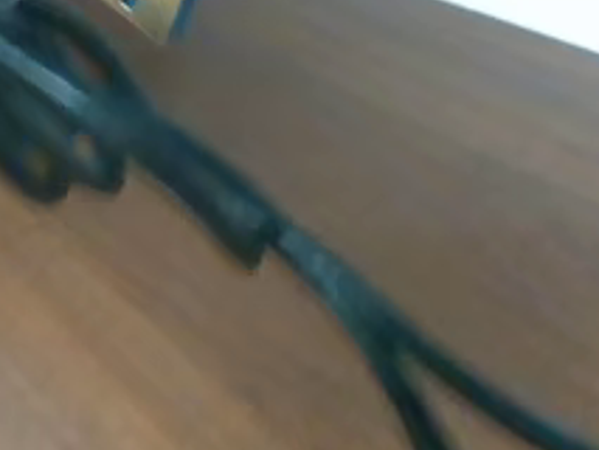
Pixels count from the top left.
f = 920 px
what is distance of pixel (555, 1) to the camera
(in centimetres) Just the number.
80.1
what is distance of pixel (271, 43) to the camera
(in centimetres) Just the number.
88.0
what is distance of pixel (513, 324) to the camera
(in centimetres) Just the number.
60.9
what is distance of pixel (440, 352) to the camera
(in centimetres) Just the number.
59.3
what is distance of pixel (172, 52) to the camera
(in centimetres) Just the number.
89.7
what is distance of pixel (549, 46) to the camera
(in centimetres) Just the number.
81.6
